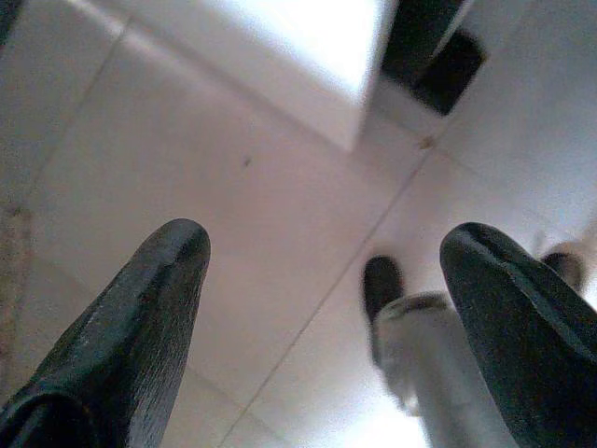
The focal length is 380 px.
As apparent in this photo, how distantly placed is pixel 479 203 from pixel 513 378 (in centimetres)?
60.7

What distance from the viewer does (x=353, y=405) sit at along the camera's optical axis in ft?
2.120

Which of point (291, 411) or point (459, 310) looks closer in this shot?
point (459, 310)

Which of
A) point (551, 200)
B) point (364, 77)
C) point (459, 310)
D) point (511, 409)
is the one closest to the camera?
point (511, 409)

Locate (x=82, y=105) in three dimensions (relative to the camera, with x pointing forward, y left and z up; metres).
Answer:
(0.706, 0.410, 0.219)

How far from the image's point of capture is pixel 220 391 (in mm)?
665

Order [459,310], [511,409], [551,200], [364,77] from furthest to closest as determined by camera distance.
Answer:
[551,200] → [364,77] → [459,310] → [511,409]

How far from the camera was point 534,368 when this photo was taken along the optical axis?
67mm

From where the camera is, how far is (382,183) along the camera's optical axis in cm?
63.4

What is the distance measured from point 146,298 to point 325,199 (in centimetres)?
58.5

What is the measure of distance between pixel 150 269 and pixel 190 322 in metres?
0.025

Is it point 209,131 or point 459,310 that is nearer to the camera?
point 459,310

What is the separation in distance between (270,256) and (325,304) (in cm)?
12.5

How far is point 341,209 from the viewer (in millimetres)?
643

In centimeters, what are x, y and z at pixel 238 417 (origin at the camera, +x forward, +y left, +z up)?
(66.5, 11.1, -34.2)

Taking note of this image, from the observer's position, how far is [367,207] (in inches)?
25.15

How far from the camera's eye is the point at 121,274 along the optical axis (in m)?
0.072

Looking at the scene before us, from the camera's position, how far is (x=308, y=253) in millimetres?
649

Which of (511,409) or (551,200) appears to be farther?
(551,200)

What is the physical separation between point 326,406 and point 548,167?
53.8cm

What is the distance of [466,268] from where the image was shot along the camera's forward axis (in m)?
0.090

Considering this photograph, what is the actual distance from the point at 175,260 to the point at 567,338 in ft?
0.235

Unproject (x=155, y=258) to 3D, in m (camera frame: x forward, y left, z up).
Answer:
(0.077, 0.030, -0.007)
